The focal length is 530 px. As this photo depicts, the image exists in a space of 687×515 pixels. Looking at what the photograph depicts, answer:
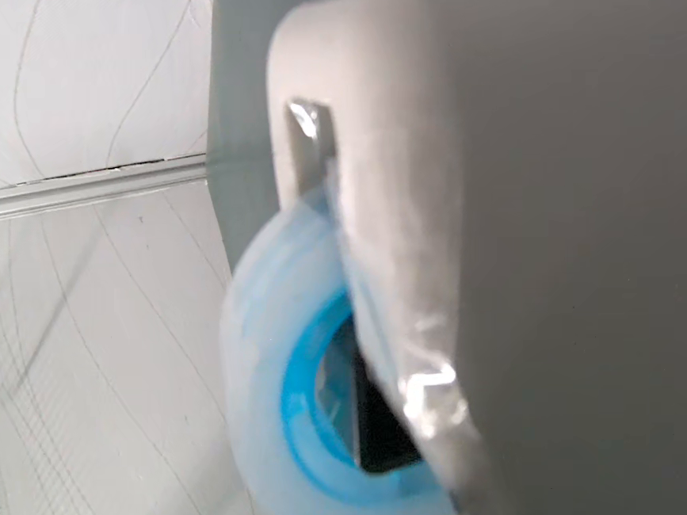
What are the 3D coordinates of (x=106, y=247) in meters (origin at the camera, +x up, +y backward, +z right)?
(0.015, -0.787, -0.331)

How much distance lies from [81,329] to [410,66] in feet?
2.664

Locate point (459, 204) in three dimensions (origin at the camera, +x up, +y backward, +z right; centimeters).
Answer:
(0.4, -4.5, 1.0)

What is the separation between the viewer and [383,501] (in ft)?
0.237

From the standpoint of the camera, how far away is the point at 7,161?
0.667 metres

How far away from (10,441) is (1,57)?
479 mm

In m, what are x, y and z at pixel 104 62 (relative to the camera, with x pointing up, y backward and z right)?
(0.172, -0.511, -0.220)

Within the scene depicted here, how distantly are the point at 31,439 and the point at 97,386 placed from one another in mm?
93

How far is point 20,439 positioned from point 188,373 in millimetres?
213

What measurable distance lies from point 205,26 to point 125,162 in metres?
0.331

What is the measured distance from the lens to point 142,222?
804mm

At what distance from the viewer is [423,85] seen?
0.145 feet

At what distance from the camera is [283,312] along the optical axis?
0.064 meters

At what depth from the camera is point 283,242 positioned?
0.223 ft

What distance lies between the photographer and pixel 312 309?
0.064m

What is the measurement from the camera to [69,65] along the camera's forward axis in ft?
1.641

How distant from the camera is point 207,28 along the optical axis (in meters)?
0.498

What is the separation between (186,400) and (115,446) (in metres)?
0.103
